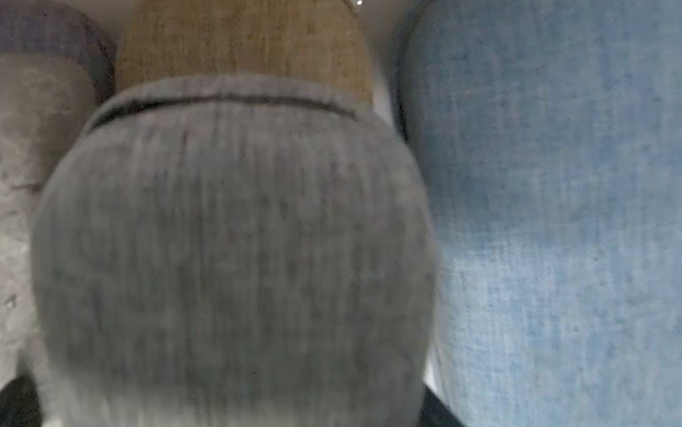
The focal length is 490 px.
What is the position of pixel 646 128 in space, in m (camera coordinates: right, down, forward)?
(0.057, -0.017, 0.112)

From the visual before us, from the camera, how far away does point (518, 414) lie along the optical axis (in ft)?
0.474

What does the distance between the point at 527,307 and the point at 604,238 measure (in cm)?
2.1

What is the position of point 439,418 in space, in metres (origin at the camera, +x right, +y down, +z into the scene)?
(0.015, 0.032, 0.098)

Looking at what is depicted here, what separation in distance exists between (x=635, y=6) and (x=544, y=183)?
34mm

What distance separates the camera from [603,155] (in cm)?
11.3

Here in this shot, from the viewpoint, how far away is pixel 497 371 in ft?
0.452

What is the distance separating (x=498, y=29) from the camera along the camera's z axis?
0.101 metres

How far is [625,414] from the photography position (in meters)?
0.147

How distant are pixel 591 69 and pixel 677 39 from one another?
0.050ft

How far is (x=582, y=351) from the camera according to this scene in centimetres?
13.6

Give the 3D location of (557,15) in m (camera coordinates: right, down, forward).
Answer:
(0.039, -0.035, 0.101)

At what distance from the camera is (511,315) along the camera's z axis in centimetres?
12.9

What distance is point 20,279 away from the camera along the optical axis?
7.5 centimetres

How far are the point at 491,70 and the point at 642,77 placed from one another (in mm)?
27

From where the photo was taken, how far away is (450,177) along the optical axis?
113 millimetres
